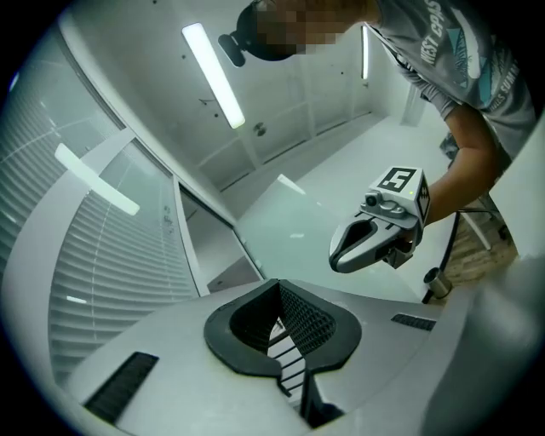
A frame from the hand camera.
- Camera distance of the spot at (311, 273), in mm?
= 1107
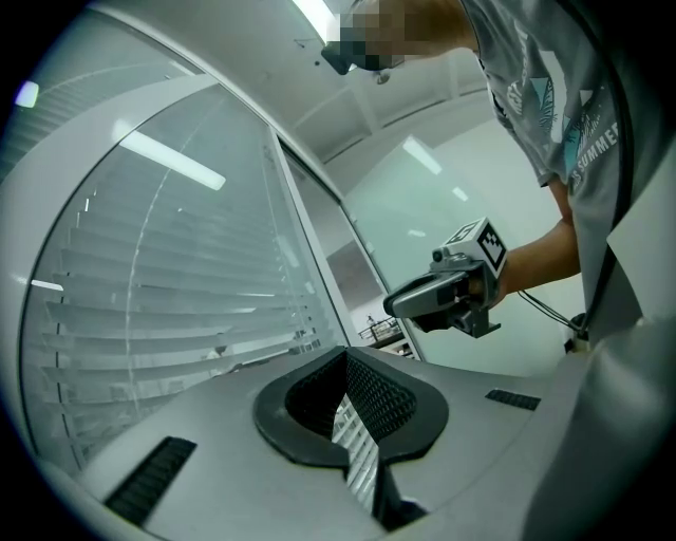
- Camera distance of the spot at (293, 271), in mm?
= 327
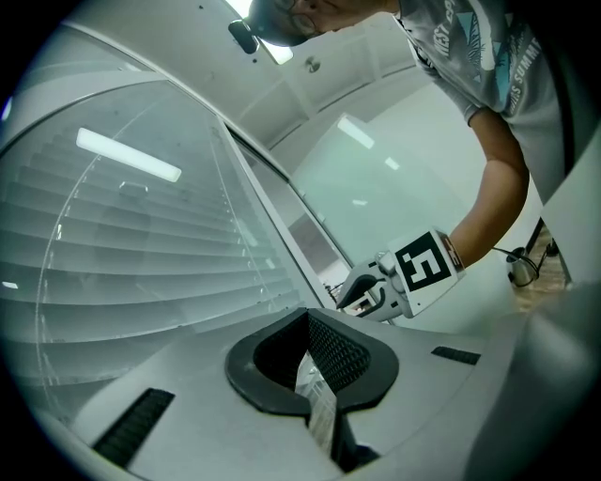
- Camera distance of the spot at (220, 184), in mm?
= 274
